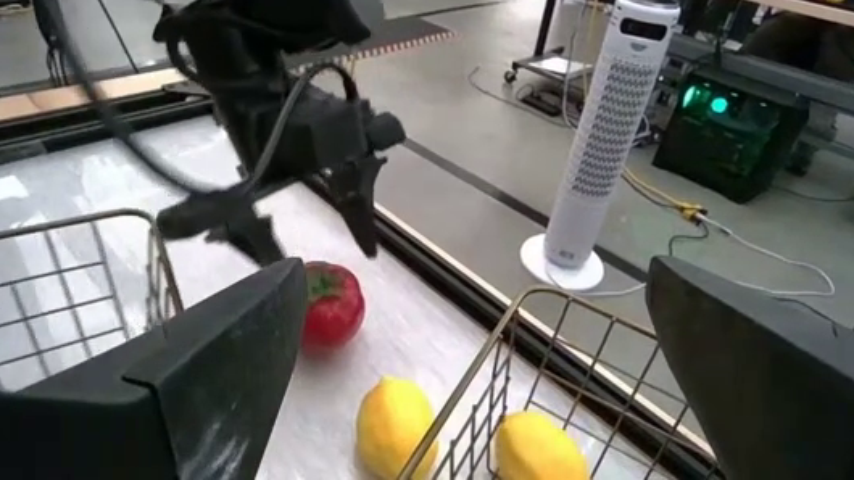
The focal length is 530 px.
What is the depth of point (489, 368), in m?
0.431
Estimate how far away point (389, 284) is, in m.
0.497
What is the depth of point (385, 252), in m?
0.536
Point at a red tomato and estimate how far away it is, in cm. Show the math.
Position in the image: (334, 319)
Edges: (333, 347), (336, 265)
Apparent size = √((336 − 333)² + (347 − 265)²) = 82 px
Real size ≈ 6.2 cm
Depth = focal length × real size ÷ apparent size = 530 × 6.2 ÷ 82 = 40.1 cm
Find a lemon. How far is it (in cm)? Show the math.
Position in the image: (538, 453)
Edges: (495, 445), (576, 445)
Apparent size = 576 − 495 = 81 px
Real size ≈ 4.9 cm
Depth = focal length × real size ÷ apparent size = 530 × 4.9 ÷ 81 = 32.1 cm
